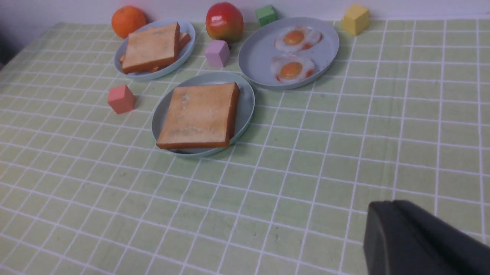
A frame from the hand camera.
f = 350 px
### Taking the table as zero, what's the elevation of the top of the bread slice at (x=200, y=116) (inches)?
2 inches

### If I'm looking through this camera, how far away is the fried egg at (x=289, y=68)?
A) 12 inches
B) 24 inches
B) 24 inches

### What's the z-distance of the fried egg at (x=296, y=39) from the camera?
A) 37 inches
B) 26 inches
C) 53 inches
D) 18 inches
B) 26 inches

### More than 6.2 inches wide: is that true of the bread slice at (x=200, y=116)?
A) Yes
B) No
B) No

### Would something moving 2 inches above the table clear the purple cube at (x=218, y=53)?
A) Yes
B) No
A) Yes

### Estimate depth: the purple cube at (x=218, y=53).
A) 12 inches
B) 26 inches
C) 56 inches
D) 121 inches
B) 26 inches

